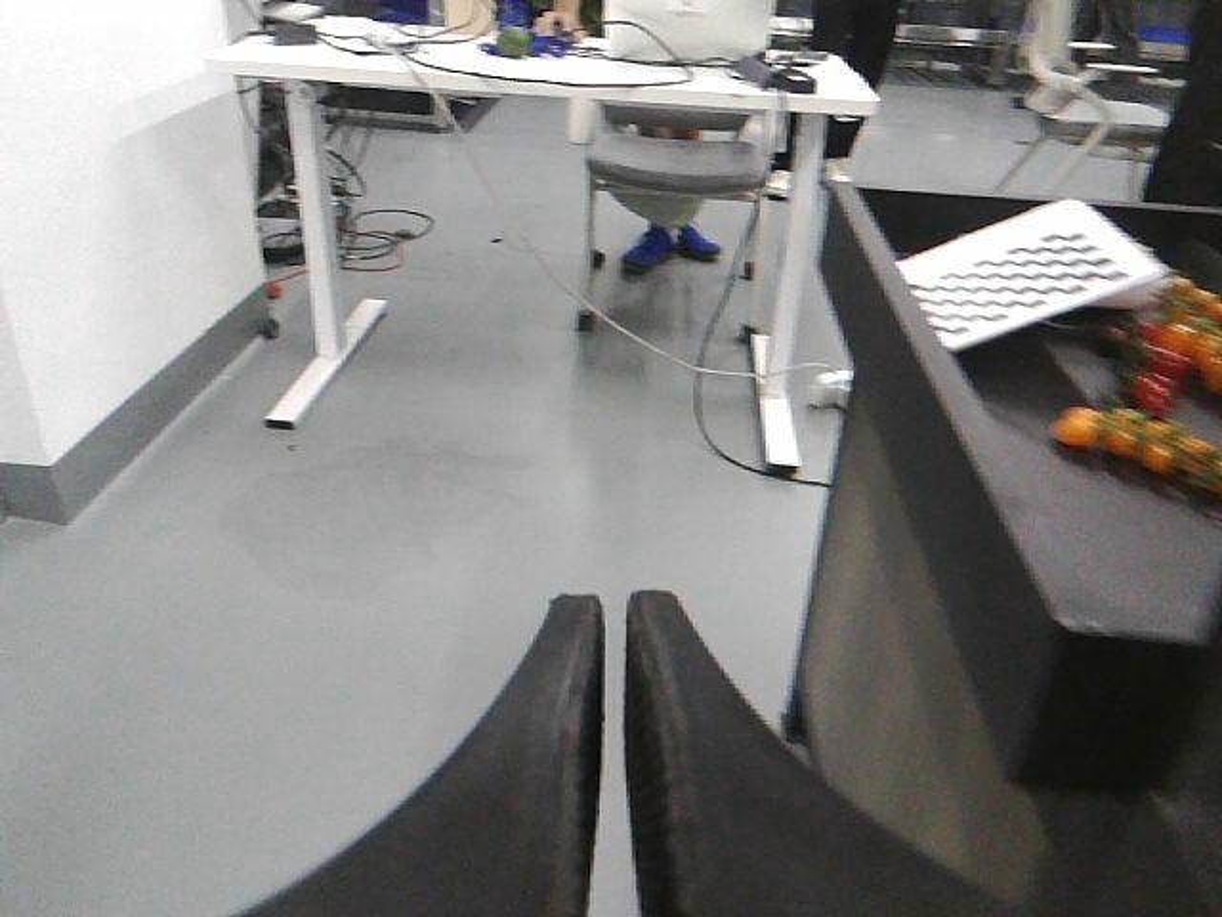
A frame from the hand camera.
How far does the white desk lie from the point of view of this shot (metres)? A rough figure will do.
1.71 m
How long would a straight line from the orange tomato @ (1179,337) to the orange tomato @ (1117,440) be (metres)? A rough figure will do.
0.15 m
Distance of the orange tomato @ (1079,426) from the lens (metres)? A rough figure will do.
0.70 m
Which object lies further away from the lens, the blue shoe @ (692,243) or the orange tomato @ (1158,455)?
the blue shoe
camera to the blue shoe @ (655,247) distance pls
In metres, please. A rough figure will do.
3.05 m
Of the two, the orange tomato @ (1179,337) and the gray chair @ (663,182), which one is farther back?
the gray chair
